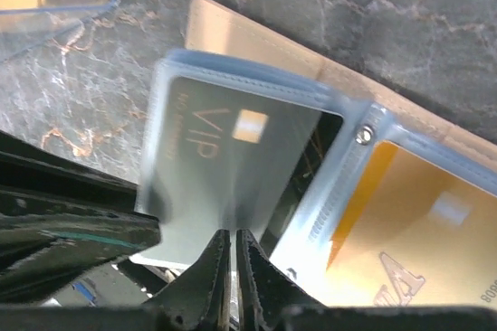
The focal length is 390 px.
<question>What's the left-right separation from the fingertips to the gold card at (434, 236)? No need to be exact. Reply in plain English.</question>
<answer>Compared with the fingertips, the gold card at (434, 236) sits off to the side by 6 centimetres right.</answer>
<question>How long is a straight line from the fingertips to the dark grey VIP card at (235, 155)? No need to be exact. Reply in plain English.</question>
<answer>The distance separating the dark grey VIP card at (235, 155) from the fingertips is 4 centimetres.</answer>
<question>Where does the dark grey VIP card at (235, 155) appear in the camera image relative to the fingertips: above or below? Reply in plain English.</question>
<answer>In the camera image, the dark grey VIP card at (235, 155) is above the fingertips.</answer>
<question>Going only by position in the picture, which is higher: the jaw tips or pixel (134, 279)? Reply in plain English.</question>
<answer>The jaw tips are higher in the picture.</answer>
